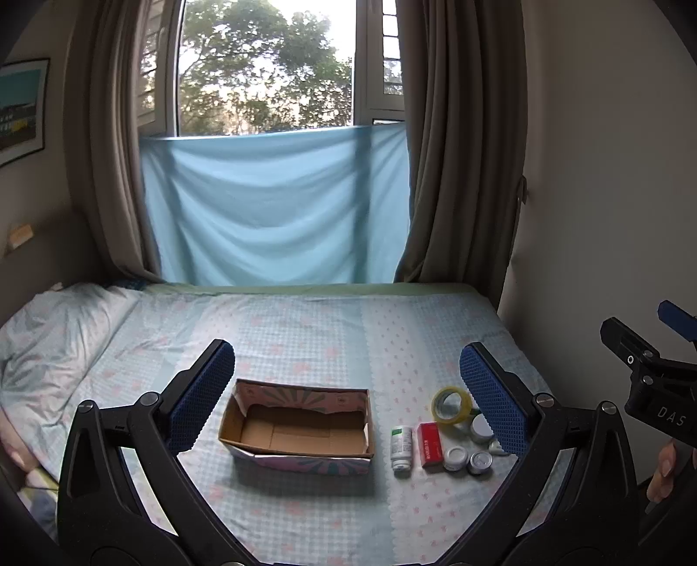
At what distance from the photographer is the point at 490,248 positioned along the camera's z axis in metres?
1.05

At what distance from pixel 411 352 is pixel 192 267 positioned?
1.17m

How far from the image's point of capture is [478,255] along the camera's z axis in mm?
1084

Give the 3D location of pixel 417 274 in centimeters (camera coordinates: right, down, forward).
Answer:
(29.3, 3.7, 111.7)

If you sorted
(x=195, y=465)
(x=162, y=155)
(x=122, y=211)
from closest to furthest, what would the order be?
1. (x=195, y=465)
2. (x=122, y=211)
3. (x=162, y=155)

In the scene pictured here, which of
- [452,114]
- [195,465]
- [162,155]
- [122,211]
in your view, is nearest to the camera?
[195,465]

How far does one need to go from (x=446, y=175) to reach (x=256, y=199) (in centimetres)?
79.6

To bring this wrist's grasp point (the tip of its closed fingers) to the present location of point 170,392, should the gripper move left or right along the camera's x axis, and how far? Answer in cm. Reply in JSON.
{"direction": "left", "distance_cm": 6.4}

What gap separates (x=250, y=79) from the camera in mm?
905

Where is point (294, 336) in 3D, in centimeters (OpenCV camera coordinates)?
(-17.4, 22.7, 83.6)

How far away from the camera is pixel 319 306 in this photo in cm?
96.5

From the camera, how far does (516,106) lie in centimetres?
74.2

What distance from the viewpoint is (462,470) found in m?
0.43

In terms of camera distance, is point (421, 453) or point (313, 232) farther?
point (313, 232)

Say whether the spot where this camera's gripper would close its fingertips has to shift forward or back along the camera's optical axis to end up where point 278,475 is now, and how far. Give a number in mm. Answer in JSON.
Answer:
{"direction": "forward", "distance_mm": 305}

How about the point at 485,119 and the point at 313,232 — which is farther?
the point at 313,232

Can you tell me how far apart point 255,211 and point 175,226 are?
46.4 cm

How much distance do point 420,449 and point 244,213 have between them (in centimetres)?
113.0

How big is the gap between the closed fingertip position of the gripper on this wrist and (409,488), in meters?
0.54

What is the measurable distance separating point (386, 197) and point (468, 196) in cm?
36.4

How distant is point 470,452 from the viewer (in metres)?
0.47

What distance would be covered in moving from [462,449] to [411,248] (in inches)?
30.67

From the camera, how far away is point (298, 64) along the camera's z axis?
2.929 ft

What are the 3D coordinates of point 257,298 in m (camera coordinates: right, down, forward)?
(-0.351, 0.123, 0.994)

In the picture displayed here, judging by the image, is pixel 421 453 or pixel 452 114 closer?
pixel 421 453

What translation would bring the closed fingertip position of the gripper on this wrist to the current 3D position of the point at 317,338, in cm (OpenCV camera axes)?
(-9.7, 19.7, 69.8)

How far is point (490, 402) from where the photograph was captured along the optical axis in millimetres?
85
